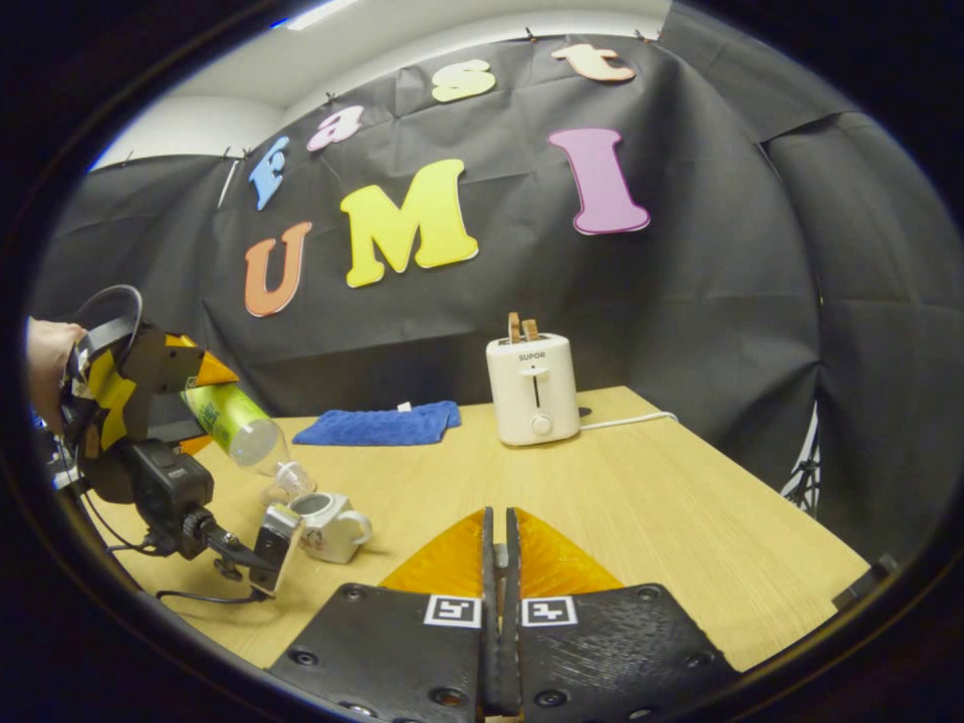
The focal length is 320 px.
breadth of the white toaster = 119mm
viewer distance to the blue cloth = 595mm
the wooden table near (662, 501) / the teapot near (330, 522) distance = 297mm
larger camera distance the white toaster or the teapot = the white toaster
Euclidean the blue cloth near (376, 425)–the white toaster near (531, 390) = 345mm
